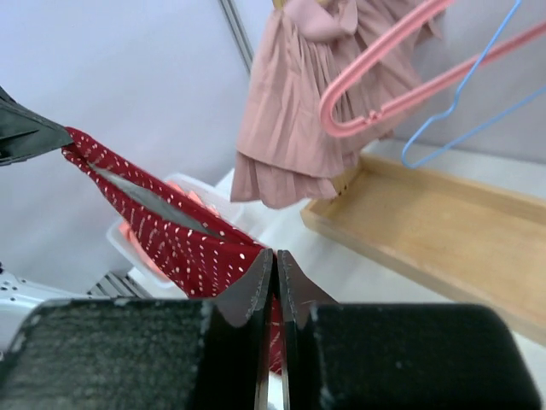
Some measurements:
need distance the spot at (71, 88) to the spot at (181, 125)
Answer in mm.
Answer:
285
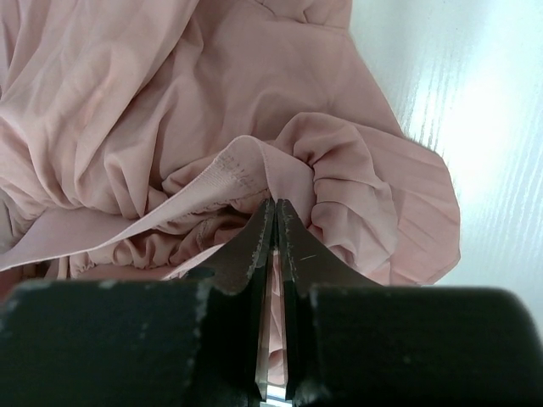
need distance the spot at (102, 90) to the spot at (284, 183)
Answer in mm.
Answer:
111
